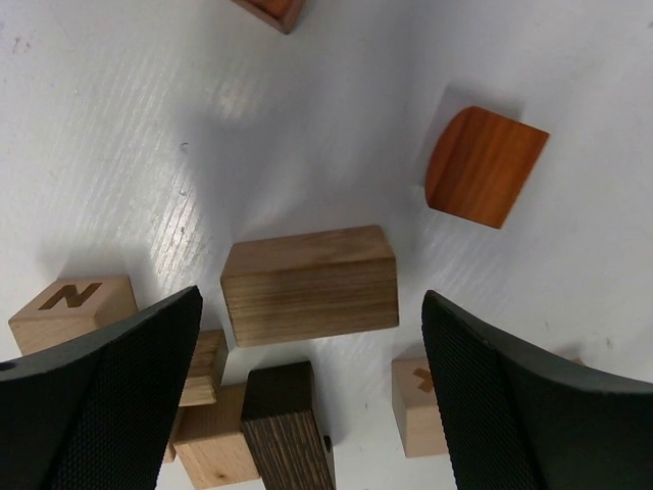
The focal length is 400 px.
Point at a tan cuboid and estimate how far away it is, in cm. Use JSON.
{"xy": [309, 284], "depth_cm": 13.4}
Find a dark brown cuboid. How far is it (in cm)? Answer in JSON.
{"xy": [286, 424], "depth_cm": 16.0}
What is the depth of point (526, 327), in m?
0.184
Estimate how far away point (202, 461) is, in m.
0.165
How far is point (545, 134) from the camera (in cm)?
12.9
